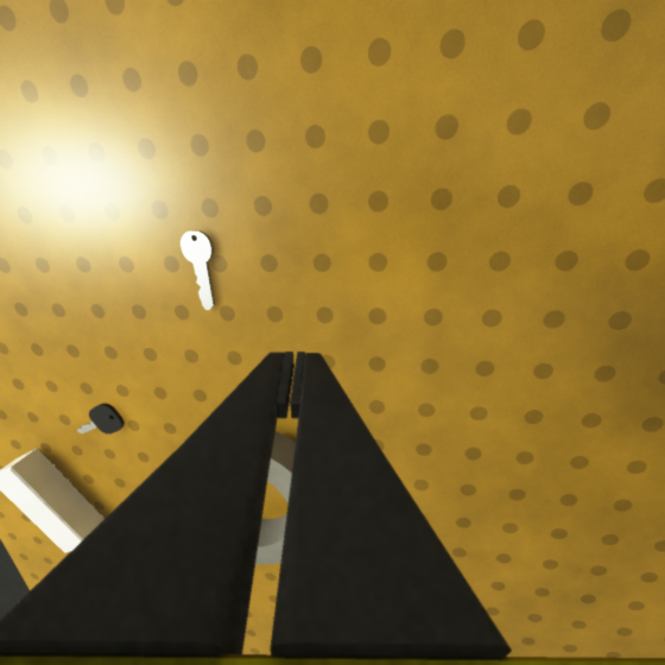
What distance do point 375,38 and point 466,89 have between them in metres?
0.04

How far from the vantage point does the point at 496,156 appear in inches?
6.35

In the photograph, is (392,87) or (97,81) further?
(97,81)

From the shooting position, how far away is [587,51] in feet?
0.47

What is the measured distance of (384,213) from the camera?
179 millimetres

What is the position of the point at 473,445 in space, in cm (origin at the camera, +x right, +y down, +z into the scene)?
(9.0, 7.2, 22.3)

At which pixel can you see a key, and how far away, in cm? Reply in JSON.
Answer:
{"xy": [200, 260], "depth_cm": 20.3}

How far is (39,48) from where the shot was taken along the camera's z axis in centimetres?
17.7

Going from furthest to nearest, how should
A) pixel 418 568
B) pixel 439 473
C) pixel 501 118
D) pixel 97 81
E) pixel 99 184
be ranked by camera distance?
pixel 439 473 > pixel 99 184 > pixel 97 81 > pixel 501 118 > pixel 418 568

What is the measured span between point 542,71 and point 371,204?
87 millimetres

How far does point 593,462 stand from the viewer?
212mm

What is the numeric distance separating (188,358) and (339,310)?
0.11 meters

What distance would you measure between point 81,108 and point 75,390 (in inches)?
7.50

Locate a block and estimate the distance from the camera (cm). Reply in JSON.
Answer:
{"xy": [49, 499], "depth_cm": 28.8}

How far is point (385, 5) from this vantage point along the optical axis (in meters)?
0.15

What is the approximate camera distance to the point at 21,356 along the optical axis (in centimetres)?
26.1

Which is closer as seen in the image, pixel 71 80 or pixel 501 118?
pixel 501 118

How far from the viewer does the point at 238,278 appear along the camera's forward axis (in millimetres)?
207

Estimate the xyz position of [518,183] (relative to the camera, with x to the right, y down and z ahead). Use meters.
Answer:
(0.087, -0.070, 0.164)
